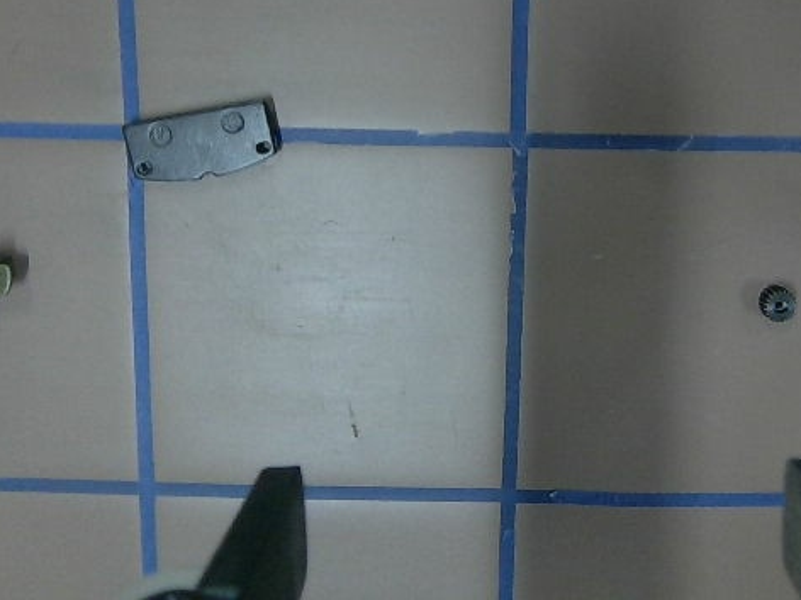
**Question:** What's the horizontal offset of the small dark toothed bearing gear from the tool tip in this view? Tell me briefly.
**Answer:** Estimate: 0.174 metres right.

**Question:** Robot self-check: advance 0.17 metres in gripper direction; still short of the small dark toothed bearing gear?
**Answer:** yes

